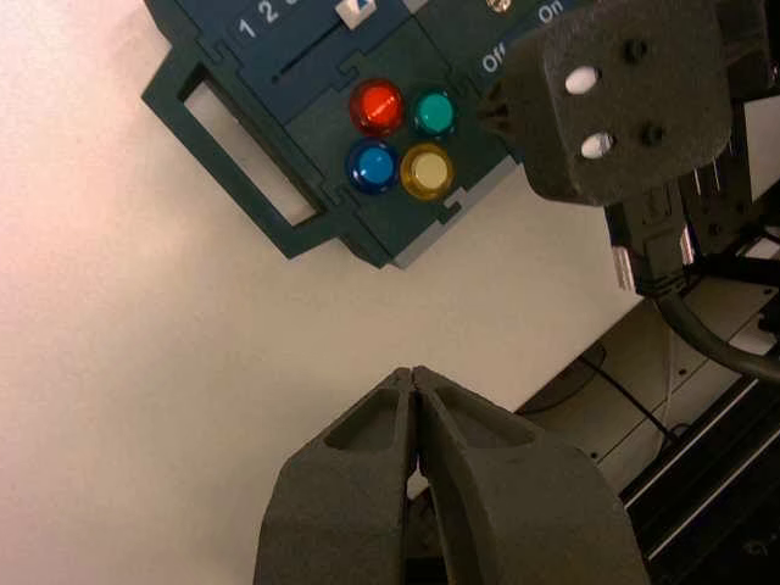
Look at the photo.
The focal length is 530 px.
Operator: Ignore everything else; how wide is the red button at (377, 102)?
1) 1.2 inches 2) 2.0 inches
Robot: 1
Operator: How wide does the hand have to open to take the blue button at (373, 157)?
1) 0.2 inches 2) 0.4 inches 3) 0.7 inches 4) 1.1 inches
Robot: 4
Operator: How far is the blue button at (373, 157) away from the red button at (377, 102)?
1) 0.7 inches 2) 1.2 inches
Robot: 2
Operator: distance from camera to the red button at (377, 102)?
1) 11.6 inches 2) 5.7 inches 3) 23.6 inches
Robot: 1
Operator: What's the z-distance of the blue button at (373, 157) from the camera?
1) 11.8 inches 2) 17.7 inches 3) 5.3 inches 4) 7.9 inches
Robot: 1
